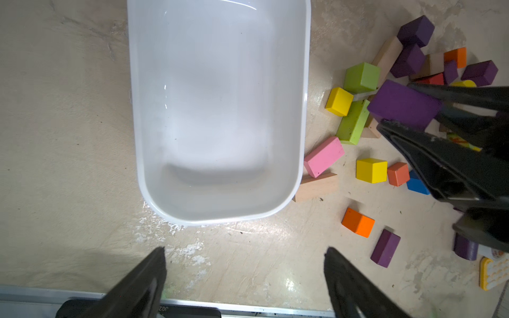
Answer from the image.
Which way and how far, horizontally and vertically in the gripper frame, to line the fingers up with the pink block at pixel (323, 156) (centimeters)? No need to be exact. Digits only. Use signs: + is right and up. (11, -3)
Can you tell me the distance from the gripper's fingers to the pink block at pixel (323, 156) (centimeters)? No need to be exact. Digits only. 20
